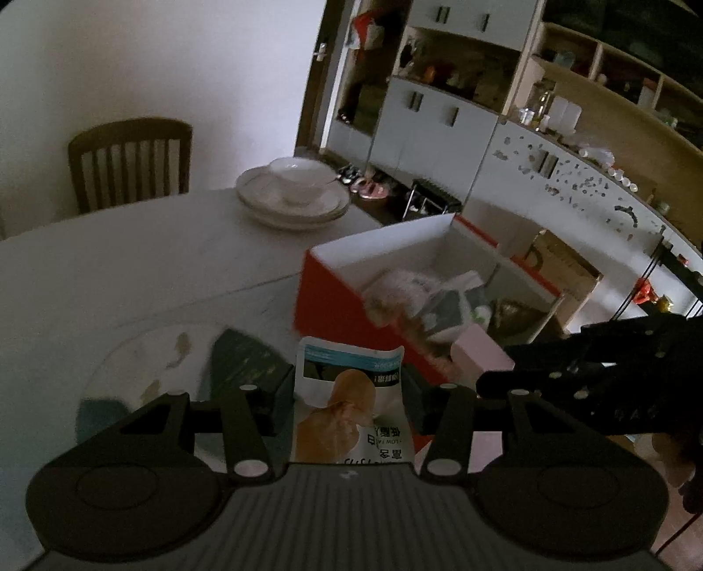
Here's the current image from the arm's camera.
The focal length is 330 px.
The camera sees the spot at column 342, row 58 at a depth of 245.7 centimetres.
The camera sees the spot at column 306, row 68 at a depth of 110.9 centimetres.
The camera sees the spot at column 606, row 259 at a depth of 141.5 centimetres.
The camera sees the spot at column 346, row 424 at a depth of 13.4 centimetres.
